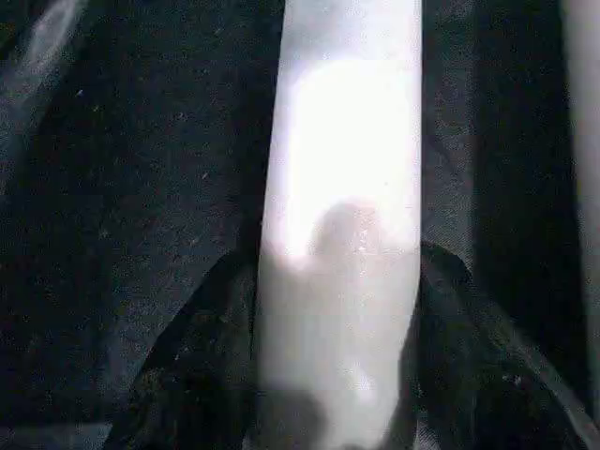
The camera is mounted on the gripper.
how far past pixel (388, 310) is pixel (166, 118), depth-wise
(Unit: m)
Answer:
0.059
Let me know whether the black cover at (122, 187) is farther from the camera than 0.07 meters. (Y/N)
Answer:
Y
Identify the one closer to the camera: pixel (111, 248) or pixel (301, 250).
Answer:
pixel (301, 250)
